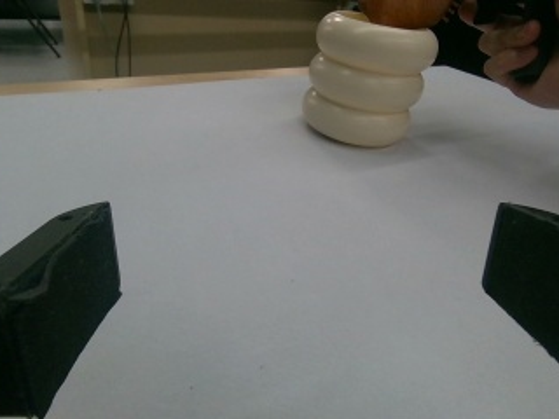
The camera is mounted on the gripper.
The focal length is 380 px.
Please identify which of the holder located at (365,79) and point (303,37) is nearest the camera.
The holder located at (365,79), by the look of it.
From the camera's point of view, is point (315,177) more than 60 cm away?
No.
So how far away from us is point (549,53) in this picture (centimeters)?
The camera is 29.9 cm from point (549,53).
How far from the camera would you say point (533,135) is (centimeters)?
It's 44.5 cm away.
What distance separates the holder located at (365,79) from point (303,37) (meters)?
I get 1.577 m.
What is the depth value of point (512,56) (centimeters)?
Estimated at 30.8 cm.
